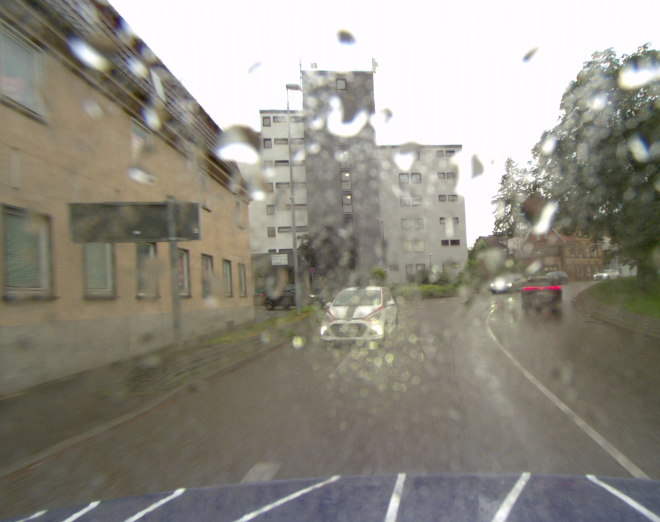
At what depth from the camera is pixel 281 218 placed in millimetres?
48022

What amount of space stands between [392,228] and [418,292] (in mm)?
17890

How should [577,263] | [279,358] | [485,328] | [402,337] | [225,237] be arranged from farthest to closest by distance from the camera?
[577,263], [225,237], [485,328], [402,337], [279,358]

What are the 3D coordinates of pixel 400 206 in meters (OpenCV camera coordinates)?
(8.94, -6.59, 44.16)

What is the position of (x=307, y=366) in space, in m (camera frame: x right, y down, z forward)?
(-0.39, 2.23, 7.93)

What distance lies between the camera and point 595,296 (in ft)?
54.1

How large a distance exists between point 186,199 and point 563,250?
169 ft

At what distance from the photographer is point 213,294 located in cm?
1462

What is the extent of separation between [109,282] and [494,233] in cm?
6920

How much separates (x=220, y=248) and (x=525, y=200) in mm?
16412

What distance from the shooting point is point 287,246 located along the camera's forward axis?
4765cm

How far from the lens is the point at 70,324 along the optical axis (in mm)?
8214

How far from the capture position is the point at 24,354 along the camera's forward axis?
714 cm

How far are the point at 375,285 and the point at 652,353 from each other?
3357 centimetres

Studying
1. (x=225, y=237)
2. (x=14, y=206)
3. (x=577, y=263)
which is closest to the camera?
(x=14, y=206)

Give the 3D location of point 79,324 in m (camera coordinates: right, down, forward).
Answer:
(-4.80, 1.29, 8.40)

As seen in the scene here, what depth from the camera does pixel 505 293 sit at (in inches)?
1075

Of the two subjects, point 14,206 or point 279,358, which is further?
point 279,358

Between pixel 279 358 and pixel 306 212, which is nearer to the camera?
pixel 279 358

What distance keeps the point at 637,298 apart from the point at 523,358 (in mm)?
10879

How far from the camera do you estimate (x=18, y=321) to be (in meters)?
7.18

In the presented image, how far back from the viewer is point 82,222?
7.87 m

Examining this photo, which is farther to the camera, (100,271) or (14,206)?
(100,271)
